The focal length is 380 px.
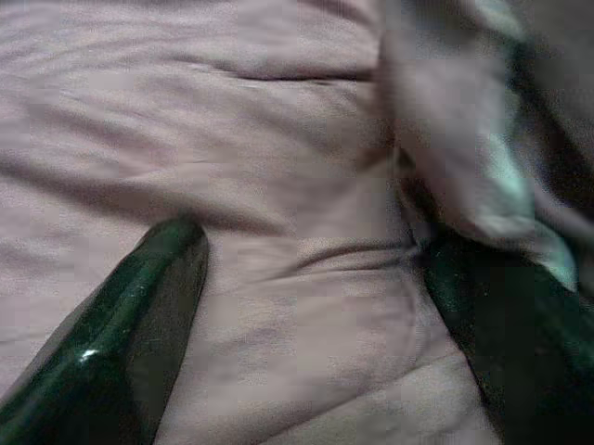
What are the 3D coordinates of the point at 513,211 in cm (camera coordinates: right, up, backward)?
(3.9, 0.2, -6.8)

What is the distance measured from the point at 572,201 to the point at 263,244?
72mm

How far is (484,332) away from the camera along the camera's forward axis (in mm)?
75

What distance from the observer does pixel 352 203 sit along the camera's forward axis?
0.11 metres

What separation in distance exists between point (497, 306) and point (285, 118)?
0.253ft

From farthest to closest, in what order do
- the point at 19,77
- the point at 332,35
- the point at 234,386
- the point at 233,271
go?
the point at 332,35 → the point at 19,77 → the point at 233,271 → the point at 234,386

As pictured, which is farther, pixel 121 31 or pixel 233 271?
pixel 121 31

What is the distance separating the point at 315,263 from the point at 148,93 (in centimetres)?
7.6

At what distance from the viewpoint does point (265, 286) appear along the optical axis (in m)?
0.10

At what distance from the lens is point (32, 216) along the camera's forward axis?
0.326 feet

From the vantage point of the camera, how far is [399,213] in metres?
0.10

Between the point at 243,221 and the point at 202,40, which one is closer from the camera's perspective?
the point at 243,221

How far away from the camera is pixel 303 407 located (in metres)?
0.07

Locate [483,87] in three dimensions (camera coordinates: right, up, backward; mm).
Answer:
(32, 23, -64)

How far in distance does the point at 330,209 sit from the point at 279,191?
0.02 meters

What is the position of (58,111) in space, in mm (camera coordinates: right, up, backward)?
(-71, 33, -110)

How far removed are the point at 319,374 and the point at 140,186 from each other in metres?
0.07

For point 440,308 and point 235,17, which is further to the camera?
point 235,17

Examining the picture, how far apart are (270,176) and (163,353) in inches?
2.27

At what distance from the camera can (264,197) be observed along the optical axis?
10.6 centimetres

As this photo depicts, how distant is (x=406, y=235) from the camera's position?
0.10m

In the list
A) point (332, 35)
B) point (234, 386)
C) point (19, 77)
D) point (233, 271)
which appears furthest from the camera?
point (332, 35)

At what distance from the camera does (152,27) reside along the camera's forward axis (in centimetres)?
14.0
